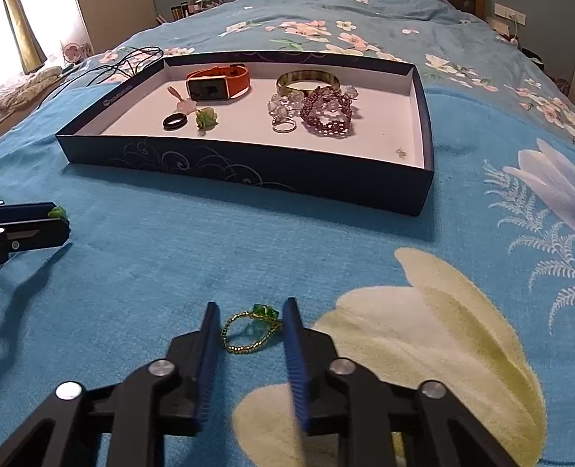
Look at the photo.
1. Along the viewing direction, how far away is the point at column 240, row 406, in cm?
10.4 centimetres
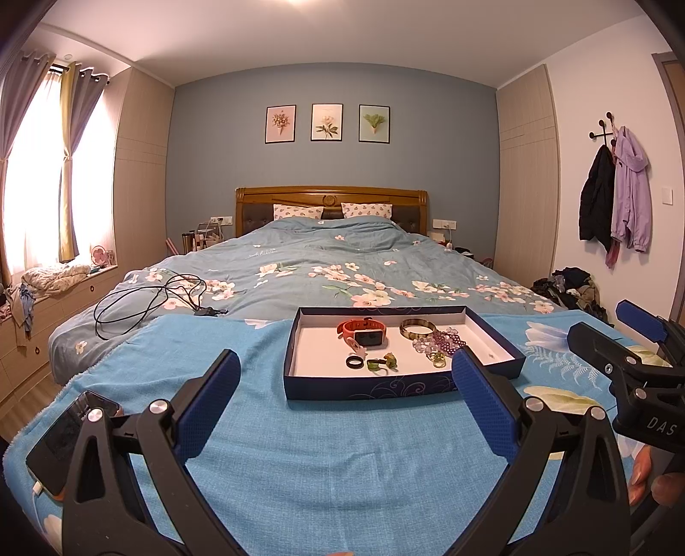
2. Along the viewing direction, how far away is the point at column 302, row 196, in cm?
229.2 centimetres
